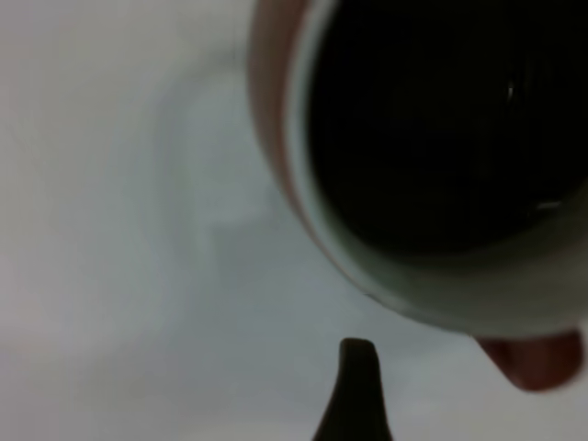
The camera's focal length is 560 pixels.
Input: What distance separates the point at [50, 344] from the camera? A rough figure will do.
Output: 21 centimetres.
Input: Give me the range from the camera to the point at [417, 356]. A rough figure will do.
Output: 23 centimetres.
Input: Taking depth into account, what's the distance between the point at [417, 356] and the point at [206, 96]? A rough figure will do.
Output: 13 centimetres.
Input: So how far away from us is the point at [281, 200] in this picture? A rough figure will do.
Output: 20 centimetres.
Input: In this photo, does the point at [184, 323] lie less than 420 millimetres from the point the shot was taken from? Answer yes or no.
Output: Yes.
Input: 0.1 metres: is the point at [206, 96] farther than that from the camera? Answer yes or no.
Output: Yes.
